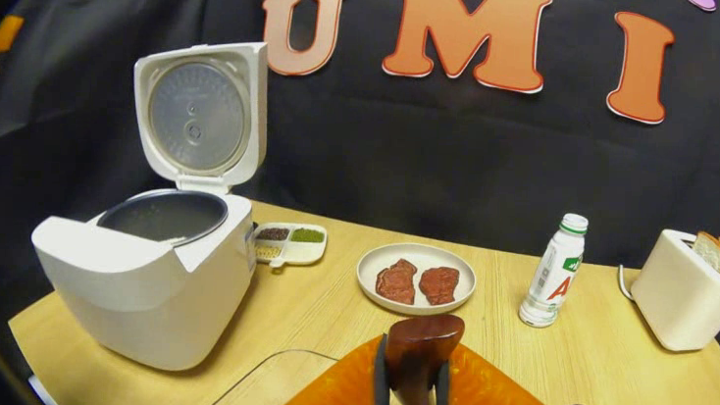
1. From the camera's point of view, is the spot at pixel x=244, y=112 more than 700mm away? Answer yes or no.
no
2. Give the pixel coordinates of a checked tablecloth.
I'd need a view that shows the checked tablecloth, and this one doesn't.
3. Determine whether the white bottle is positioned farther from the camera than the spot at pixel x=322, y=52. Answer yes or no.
no
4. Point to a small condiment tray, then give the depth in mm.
x=287, y=240, 644mm
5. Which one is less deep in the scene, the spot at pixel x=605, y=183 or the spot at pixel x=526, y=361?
the spot at pixel x=526, y=361
